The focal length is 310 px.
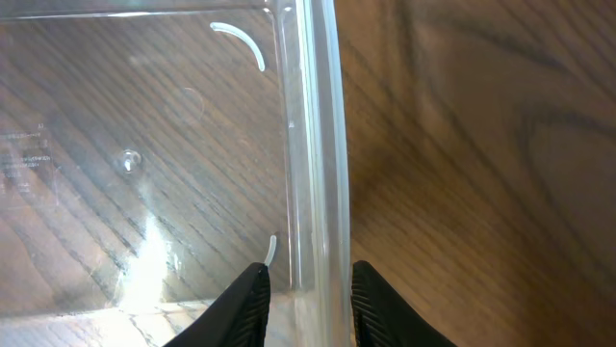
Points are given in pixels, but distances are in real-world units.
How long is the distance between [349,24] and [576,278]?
19.5cm

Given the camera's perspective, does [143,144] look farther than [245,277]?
Yes

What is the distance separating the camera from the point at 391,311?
0.06m

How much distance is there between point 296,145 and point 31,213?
0.15 m

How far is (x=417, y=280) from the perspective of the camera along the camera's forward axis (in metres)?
0.17

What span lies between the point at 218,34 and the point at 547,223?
0.22m

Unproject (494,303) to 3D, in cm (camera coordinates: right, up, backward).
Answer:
(10.7, -7.4, -17.6)

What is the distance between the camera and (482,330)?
6.90 inches

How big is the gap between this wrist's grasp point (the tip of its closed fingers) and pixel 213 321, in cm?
4.0

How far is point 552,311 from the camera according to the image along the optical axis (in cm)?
17.7

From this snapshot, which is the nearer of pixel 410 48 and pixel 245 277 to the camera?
pixel 245 277

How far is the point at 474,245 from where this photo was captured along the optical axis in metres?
0.18

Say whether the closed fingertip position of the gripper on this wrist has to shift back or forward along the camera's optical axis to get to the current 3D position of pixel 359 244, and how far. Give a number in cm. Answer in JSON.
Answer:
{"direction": "forward", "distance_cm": 8.0}

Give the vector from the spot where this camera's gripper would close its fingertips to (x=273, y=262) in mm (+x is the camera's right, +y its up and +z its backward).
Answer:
(-17, -15, -78)

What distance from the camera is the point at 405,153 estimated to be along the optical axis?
177mm

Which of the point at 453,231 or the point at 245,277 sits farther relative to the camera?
the point at 453,231

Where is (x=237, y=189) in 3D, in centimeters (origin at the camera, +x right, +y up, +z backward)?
(-3.8, -1.0, -17.4)

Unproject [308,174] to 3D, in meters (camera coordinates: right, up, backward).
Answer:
(0.002, -0.002, -0.173)

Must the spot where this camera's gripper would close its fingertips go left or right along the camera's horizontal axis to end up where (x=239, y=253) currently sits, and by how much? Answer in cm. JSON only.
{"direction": "left", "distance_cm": 3.6}

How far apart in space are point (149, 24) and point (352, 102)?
4.84 inches

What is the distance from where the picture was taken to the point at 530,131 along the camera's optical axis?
0.18 meters

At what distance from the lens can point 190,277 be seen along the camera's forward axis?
172 mm

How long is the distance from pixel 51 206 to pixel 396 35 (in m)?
0.22

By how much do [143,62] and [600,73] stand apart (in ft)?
0.86

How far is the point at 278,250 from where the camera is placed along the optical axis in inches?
6.83
